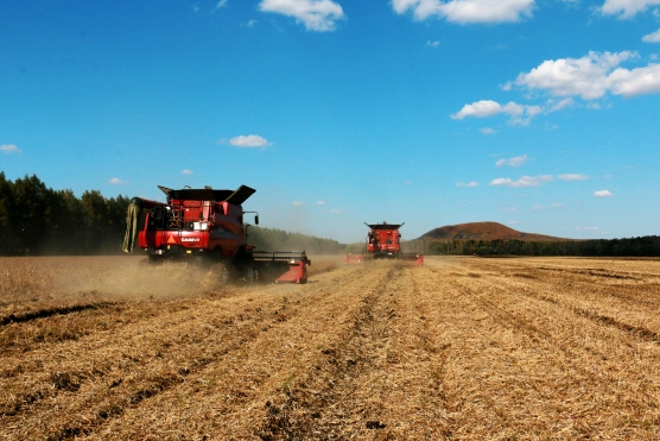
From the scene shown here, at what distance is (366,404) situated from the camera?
5.21 metres

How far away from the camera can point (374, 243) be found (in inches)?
1398

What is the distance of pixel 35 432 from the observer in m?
4.19

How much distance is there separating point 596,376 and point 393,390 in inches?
98.5

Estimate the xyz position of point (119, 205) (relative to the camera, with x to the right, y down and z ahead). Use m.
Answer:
(-27.01, -1.96, 65.86)

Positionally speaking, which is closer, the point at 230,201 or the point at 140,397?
the point at 140,397

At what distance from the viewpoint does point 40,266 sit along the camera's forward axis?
843 inches

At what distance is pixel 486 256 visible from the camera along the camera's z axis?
7176 centimetres

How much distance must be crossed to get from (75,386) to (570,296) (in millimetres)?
13472

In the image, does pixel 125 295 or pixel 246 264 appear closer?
pixel 125 295

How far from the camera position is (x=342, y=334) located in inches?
338

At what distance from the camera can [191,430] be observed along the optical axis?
4.29m

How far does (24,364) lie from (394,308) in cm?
791

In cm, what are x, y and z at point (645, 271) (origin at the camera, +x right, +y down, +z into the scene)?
(1715, 278, 2835)

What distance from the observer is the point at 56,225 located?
2208 inches

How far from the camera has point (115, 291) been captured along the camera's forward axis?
47.8 ft

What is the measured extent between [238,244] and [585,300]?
35.6 feet

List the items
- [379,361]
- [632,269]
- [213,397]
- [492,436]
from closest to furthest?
1. [492,436]
2. [213,397]
3. [379,361]
4. [632,269]

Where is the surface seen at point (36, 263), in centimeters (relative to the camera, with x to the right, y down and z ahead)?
(-1482, 216, 2591)

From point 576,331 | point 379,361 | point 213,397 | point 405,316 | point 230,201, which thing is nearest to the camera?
point 213,397

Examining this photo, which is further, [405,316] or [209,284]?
[209,284]

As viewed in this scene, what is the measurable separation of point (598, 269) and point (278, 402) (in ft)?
100

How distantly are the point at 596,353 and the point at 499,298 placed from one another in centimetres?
649
